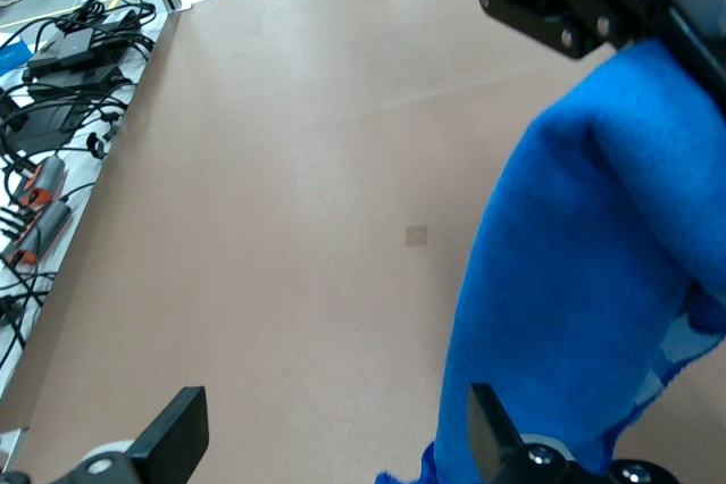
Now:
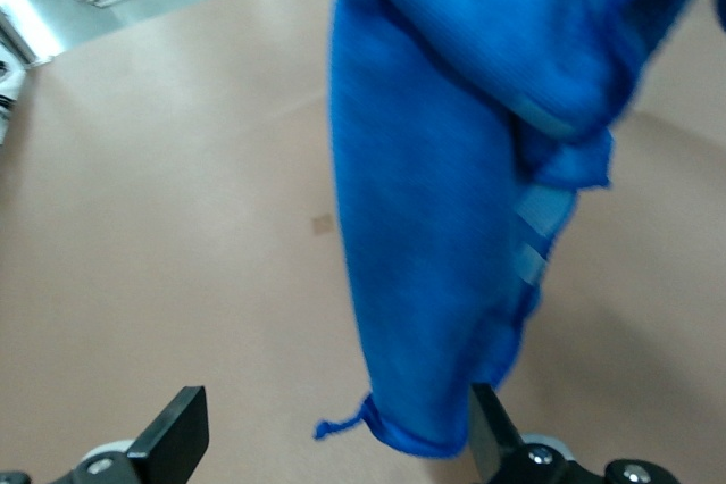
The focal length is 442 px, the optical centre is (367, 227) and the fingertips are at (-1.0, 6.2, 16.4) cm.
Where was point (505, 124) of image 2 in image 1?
[683, 288]
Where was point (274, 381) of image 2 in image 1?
[339, 387]
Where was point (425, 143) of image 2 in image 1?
[582, 284]
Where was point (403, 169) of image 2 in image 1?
[547, 302]
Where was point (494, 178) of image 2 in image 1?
[651, 339]
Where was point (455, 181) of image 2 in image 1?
[603, 328]
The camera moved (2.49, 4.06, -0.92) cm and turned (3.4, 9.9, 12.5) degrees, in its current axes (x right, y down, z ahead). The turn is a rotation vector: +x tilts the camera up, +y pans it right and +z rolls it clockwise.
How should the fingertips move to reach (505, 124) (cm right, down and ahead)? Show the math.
In image 1: (683, 288)
Lens distortion: small
With the camera's turn undone = (683, 288) rotated by (-3.4, -9.9, -12.5) degrees = (589, 252)
Parallax in y = 252 - 124 = 128 px
Pixels from centre = 252 - 227 = 25 px
Depth = (focal length * move down - pixels from centre * move ahead) / parallax = (442 * 4.06 - 25 * (-0.92)) / 128 = (1794.52 - (-23)) / 128 = 1817.52 / 128 = 14.2 cm
Right of the camera = (x - centre x) * depth / focal length = (505 - 367) * 14.2 / 442 = 4.4 cm
Down from the camera = (y - centre y) * depth / focal length = (124 - 227) * 14.2 / 442 = -3.3 cm
Offset = (right, down, depth) - fingertips = (4.4, -3.3, 14.2) - (-1.0, 6.2, 16.4) = (5.4, -9.5, -2.2) cm
Is that point where the fingertips would close? no
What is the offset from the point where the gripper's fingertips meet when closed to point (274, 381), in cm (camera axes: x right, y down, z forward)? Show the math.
In image 1: (339, 387)
Lens distortion: small
With the camera's turn undone = (339, 387) rotated by (-3.4, -9.9, -12.5) degrees = (300, 432)
Parallax in y = 432 - 381 = 51 px
Pixels from centre = 432 - 227 = 205 px
Depth = (focal length * move down - pixels from centre * move ahead) / parallax = (442 * 4.06 - 205 * (-0.92)) / 51 = (1794.52 - (-188.6)) / 51 = 1983.12 / 51 = 38.9 cm
Right of the camera = (x - centre x) * depth / focal length = (274 - 367) * 38.9 / 442 = -8.2 cm
Down from the camera = (y - centre y) * depth / focal length = (381 - 227) * 38.9 / 442 = 13.6 cm
Offset = (right, down, depth) - fingertips = (-8.2, 13.6, 38.9) - (-1.0, 6.2, 16.4) = (-7.2, 7.4, 22.5) cm
Is that point where the fingertips would close? no
